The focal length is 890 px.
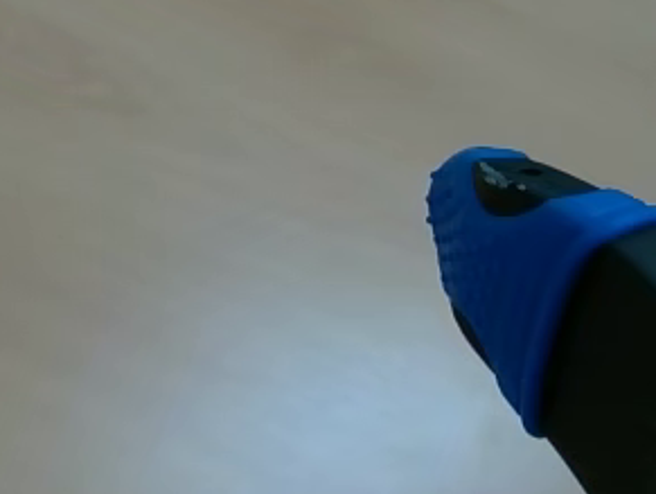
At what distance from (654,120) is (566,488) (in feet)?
0.855

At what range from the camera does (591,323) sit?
0.318 feet

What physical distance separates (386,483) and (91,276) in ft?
0.513

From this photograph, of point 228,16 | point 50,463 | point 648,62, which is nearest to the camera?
point 50,463

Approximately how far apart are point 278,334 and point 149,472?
0.086 m

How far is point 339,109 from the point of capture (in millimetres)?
495

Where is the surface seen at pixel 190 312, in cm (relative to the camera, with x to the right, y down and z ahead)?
(-6.3, 2.9, 40.1)

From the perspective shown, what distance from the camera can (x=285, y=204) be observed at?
1.472ft

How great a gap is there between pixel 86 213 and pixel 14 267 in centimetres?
4.4

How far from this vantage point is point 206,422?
0.377 meters

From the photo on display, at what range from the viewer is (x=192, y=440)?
1.218 feet

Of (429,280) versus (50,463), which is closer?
(50,463)

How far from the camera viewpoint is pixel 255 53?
49.8 centimetres

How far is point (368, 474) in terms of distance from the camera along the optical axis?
388 millimetres

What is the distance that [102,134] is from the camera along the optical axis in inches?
17.17

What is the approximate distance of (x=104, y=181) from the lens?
42.3cm

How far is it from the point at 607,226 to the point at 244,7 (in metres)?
0.448

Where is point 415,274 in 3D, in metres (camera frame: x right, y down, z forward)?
(0.042, 0.013, 0.451)

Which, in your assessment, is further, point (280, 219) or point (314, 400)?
point (280, 219)

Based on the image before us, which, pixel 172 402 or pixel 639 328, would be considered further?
pixel 172 402

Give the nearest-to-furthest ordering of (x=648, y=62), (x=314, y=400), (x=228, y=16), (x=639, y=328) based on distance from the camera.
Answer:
(x=639, y=328), (x=314, y=400), (x=228, y=16), (x=648, y=62)

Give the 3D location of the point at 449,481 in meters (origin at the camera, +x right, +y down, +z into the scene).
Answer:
(0.051, 0.099, 0.398)

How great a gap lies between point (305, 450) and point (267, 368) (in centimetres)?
3.9
